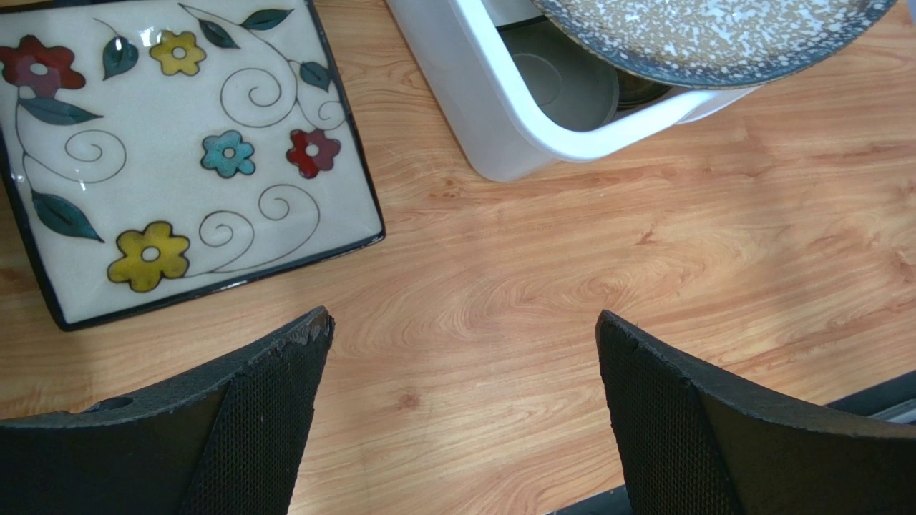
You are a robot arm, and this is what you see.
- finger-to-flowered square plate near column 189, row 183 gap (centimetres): 26.6
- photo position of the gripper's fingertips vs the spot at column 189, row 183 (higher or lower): lower
